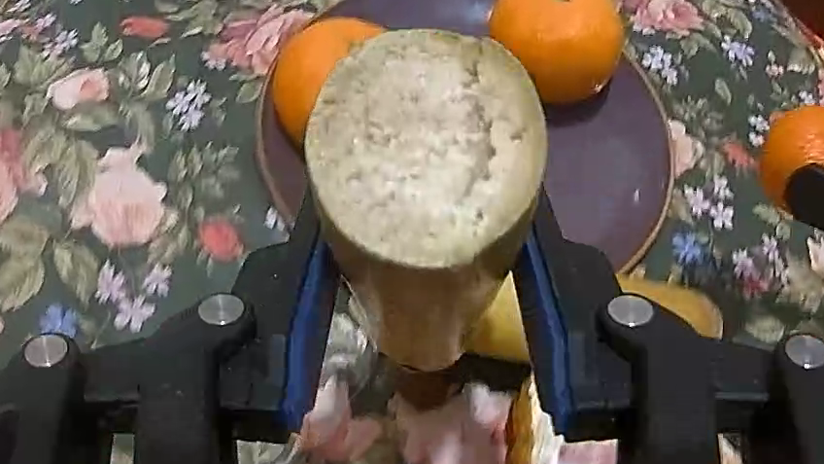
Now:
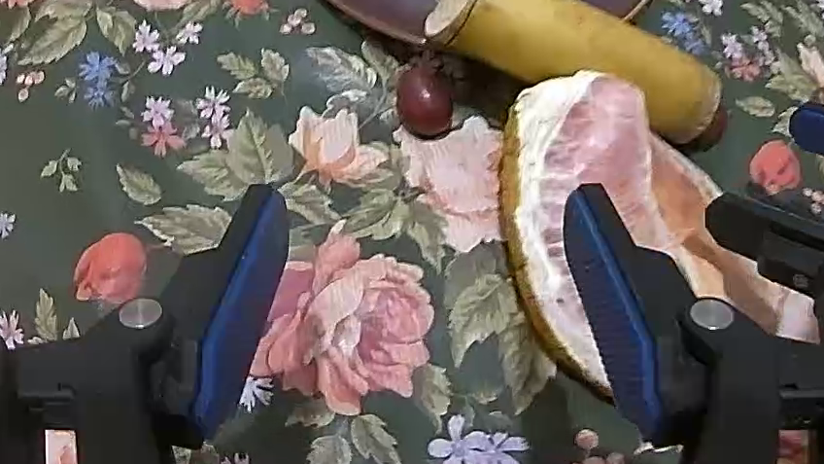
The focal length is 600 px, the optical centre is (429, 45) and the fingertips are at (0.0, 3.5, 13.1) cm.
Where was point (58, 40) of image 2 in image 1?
[14, 283]
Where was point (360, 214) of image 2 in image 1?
out of view
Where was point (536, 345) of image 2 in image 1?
out of view
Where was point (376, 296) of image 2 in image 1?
out of view
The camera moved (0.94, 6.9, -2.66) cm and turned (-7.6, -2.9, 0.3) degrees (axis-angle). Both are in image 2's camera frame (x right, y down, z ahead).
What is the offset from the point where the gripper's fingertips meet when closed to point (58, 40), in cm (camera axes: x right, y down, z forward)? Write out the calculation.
Match in image 1: (14, 283)
Lens distortion: too large to triangulate
Estimated depth ≈ 22.1 cm
Right of the camera ≈ -15.9 cm
Down from the camera ≈ -0.2 cm
Offset = (right, down, depth) - fingertips = (-15.9, -0.2, 22.1) - (0.0, 3.5, 13.1) = (-15.9, -3.7, 9.0) cm
Between the fingers? no
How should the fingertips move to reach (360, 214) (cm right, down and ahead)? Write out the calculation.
Match in image 1: out of view, so can't triangulate
Estimated depth ≈ 20.1 cm
Right of the camera ≈ -2.4 cm
Down from the camera ≈ 5.8 cm
Offset = (right, down, depth) - fingertips = (-2.4, 5.8, 20.1) - (0.0, 3.5, 13.1) = (-2.4, 2.3, 7.0) cm
Between the fingers? no
